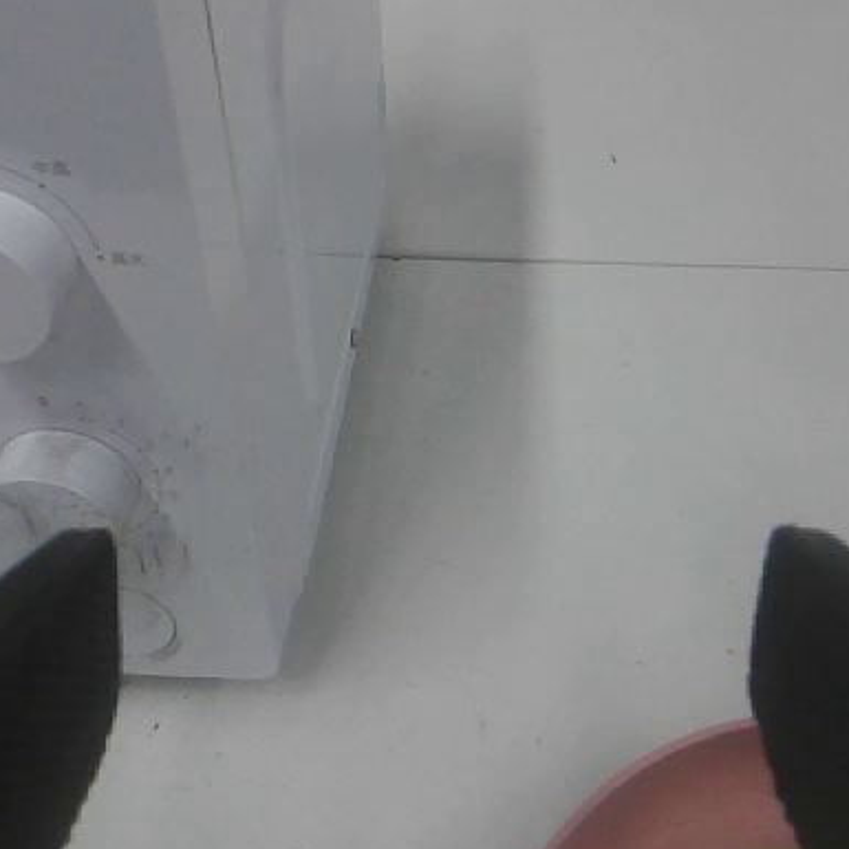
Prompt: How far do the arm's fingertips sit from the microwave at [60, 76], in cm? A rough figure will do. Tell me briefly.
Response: Something like 15 centimeters.

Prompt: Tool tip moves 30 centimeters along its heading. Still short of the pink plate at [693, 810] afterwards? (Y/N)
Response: N

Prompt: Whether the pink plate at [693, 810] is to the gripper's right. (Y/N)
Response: Y

